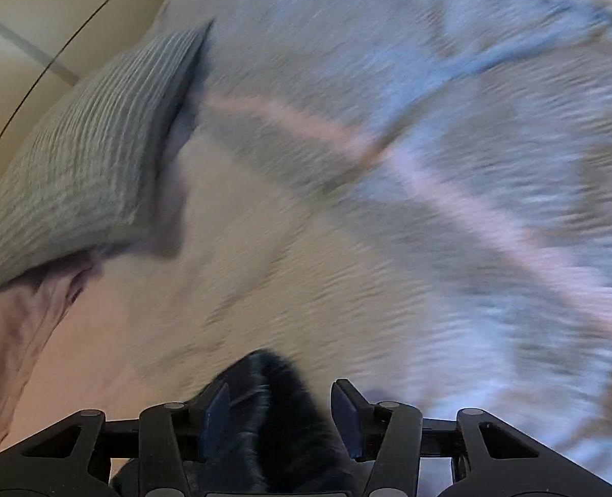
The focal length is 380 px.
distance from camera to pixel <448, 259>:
19 cm.
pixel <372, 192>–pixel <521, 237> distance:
10 cm.
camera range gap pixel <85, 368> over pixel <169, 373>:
7 cm.
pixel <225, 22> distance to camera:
51 cm.
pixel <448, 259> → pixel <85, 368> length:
38 cm.
